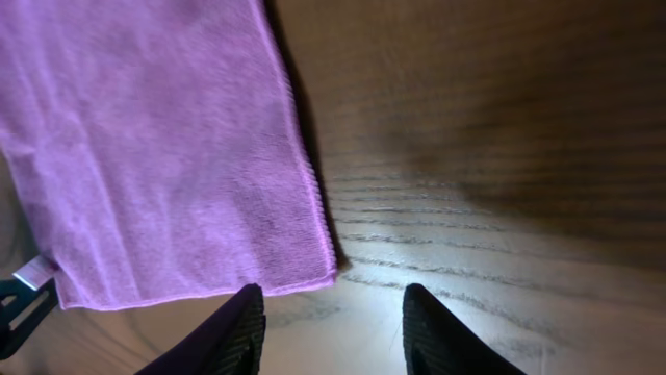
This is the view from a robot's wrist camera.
What left-right and up-down translation of the end effector aligns it with the cloth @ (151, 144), leaving depth alone?
(a) 11.0 centimeters right and 0.9 centimeters up
(b) 11.0 centimeters left and 0.9 centimeters up
(b)
How far should the end effector advance along its axis to be level with the cloth?
(a) 6.0 centimeters
(b) 12.4 centimeters
(c) 25.7 centimeters
(d) 52.9 centimeters
(b)
Along the gripper's pointing direction, how far is the fingertip plane from the tag?
(a) 9.6 centimeters
(b) 6.0 centimeters
(c) 15.3 centimeters
(c)
To center the gripper on the tag, go left or right?
(a) right
(b) left
(b)
